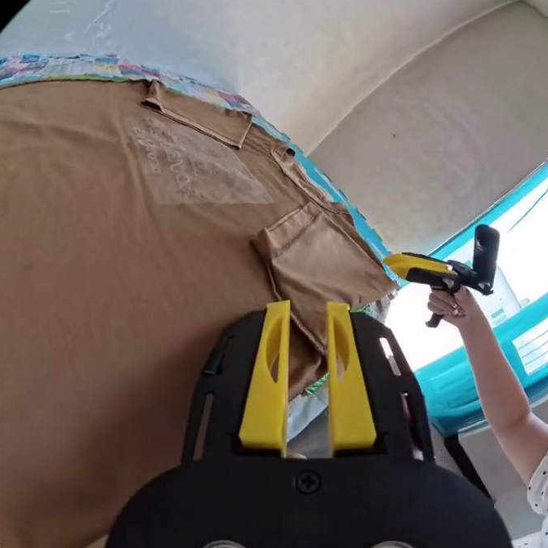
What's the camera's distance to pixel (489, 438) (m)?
1.043 metres

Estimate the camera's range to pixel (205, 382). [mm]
77 millimetres

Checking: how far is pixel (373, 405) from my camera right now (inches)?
2.4 inches

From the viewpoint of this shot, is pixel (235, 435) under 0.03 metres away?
no

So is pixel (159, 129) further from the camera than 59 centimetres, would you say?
no

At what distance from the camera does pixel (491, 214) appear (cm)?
95.4 centimetres

